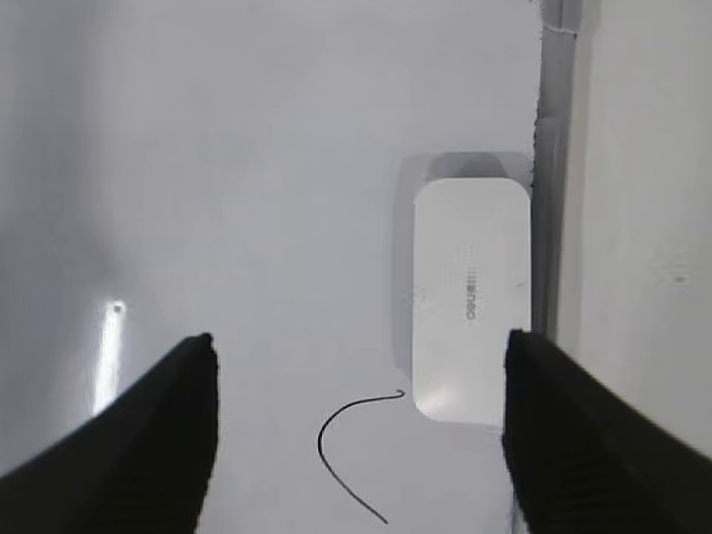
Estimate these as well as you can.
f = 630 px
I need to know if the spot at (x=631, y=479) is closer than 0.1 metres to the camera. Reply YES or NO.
YES.
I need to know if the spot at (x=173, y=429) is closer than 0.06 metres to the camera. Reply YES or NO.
NO.
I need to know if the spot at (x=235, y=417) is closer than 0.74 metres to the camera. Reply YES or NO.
YES.
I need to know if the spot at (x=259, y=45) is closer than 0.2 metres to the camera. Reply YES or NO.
NO.
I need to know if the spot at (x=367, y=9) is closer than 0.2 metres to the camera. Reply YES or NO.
NO.
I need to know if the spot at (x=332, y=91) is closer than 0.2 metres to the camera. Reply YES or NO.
NO.
